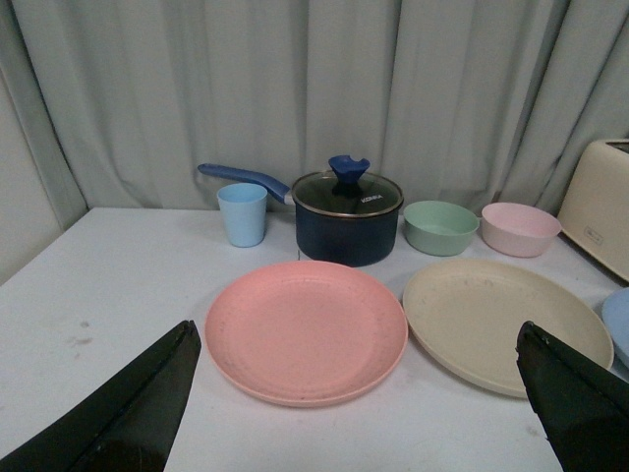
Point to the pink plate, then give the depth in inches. <305, 328>, 18.6 in
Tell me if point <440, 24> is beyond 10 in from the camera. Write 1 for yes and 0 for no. 1
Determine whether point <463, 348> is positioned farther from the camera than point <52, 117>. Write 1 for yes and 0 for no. 0
